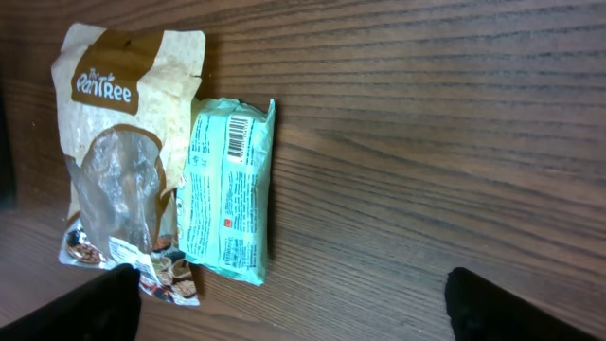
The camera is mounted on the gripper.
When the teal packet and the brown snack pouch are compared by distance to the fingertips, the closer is the teal packet.
